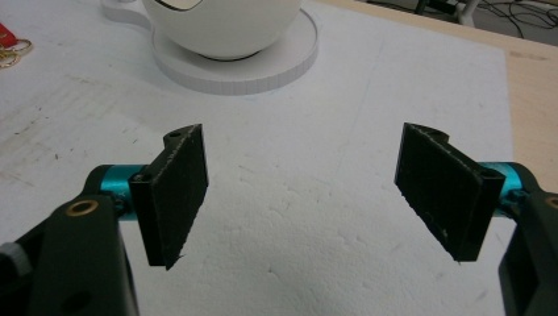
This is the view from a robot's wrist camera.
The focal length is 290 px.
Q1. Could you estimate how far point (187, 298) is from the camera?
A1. Its depth is about 15.0 cm.

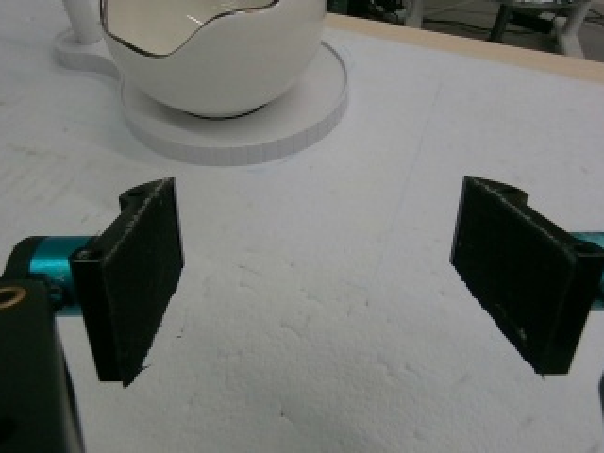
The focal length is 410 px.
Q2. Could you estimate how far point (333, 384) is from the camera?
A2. Its depth is about 17.2 cm.

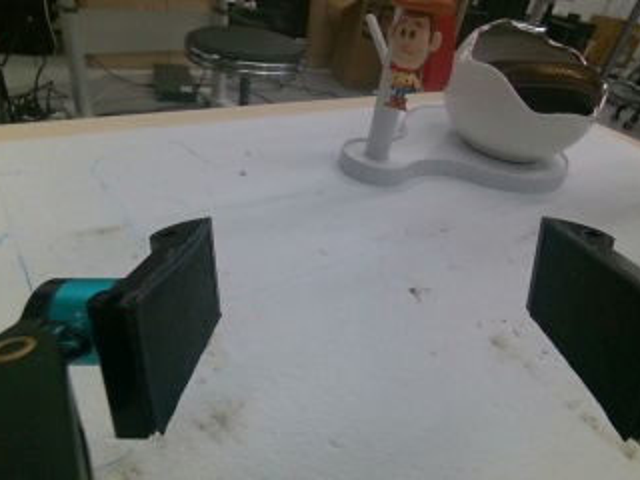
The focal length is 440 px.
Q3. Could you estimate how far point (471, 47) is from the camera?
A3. Its depth is about 36.9 cm.

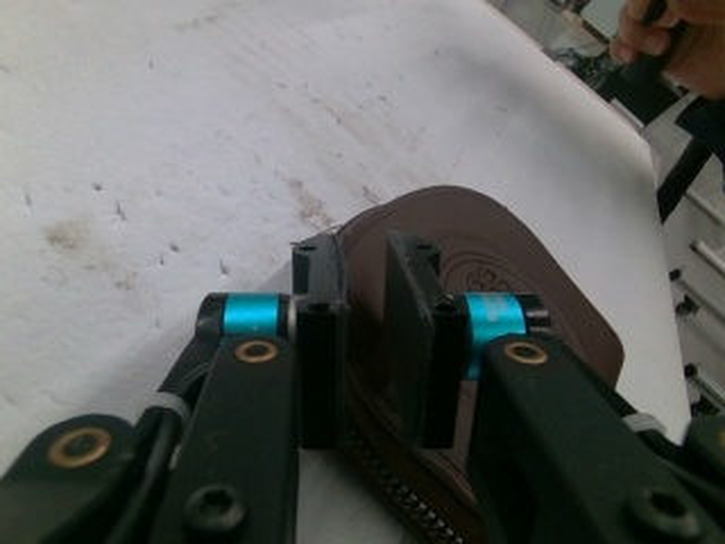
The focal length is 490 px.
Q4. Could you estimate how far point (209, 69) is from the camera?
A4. Its depth is about 17.8 cm.

